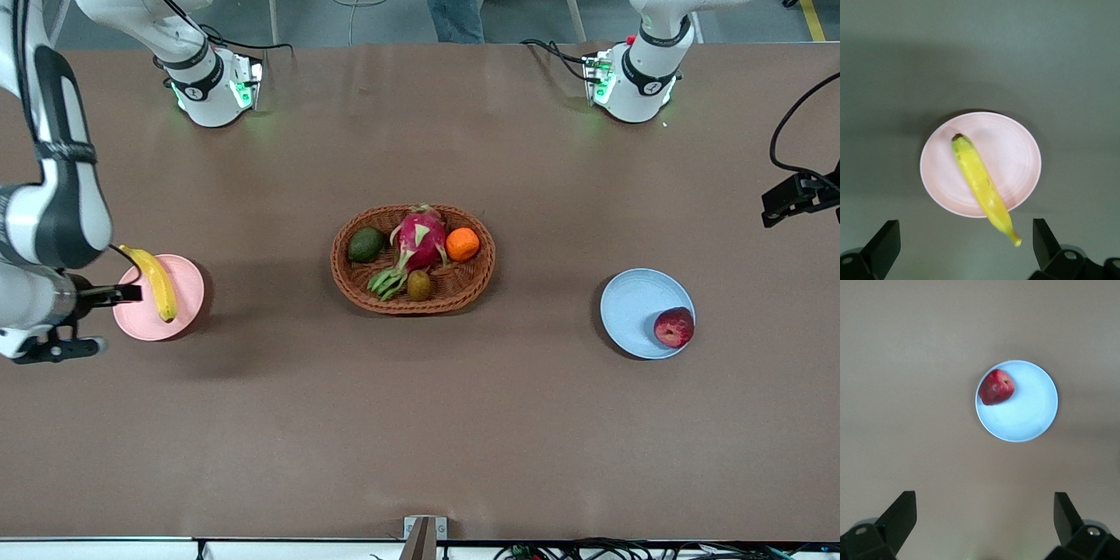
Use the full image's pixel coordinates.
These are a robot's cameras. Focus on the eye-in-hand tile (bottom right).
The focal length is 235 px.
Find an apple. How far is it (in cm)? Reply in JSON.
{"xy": [997, 388], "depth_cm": 52.4}
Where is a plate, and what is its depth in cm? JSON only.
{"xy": [1028, 409], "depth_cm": 58.9}
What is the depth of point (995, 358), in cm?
57.5
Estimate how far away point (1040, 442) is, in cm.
61.2
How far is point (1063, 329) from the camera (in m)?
0.551
